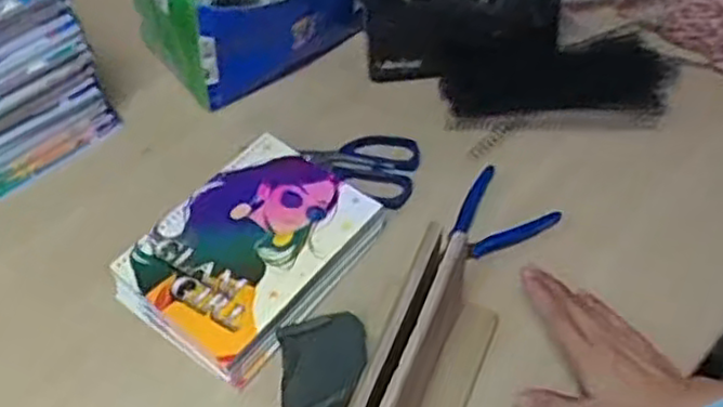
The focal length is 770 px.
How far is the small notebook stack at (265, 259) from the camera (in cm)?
68.6
